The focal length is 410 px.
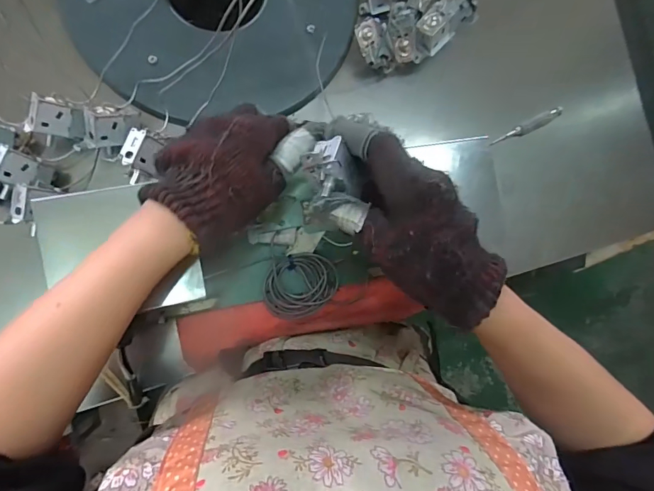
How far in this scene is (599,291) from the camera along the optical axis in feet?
4.52

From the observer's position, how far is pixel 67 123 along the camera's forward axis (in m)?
0.40

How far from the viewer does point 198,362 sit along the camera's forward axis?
1.414 ft

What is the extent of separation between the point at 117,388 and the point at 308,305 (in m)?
0.21

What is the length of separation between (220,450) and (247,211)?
15.8cm

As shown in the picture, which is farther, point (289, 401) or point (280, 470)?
point (289, 401)

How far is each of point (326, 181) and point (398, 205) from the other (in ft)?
0.19

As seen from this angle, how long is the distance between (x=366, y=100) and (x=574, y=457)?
1.340ft

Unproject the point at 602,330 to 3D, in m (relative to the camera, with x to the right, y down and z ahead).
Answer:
(0.966, 0.300, 1.447)

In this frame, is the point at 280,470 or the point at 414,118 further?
the point at 414,118

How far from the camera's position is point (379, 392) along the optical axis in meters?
0.29

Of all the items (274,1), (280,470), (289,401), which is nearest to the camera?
(280,470)

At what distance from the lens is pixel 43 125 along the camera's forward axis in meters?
0.39

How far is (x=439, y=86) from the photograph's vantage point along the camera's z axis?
50.1cm

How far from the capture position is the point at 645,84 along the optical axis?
82.7 centimetres

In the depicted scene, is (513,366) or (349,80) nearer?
(513,366)

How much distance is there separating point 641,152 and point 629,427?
40.5 cm

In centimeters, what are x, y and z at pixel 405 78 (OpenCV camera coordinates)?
(9.5, -20.3, 50.0)

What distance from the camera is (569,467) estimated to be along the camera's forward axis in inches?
12.34

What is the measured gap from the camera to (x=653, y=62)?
816mm

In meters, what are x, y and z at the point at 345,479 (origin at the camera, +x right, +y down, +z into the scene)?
(0.010, 0.121, 0.213)

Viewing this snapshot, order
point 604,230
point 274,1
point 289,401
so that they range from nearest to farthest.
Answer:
1. point 289,401
2. point 274,1
3. point 604,230

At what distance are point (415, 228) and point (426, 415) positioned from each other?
0.12m
